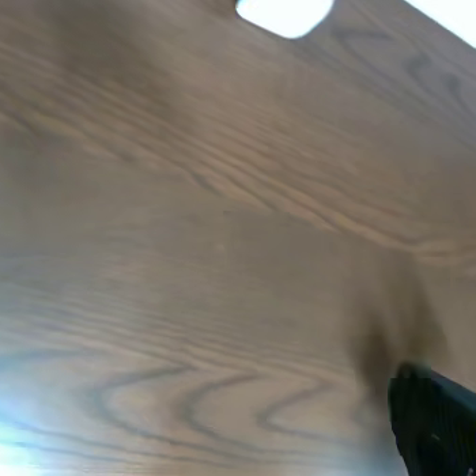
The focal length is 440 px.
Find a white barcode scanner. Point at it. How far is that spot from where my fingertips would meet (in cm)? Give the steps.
Where the fingertips would meet: pixel (168, 388), depth ~ 9.5 cm
White barcode scanner: pixel (286, 8), depth ~ 46.5 cm
Forward = object depth - fingertip depth = 46.5 - 9.5 = 37.0 cm
Right of the fingertips ~ 12.1 cm
Down from the fingertips ~ -27.0 cm
Straight-line distance = sqrt(forward**2 + right**2 + down**2) = sqrt(37.0**2 + 12.1**2 + (-27.0)**2) = 47.4 cm
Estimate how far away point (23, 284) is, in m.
0.382
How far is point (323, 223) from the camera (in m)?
0.527
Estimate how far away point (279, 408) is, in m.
0.487
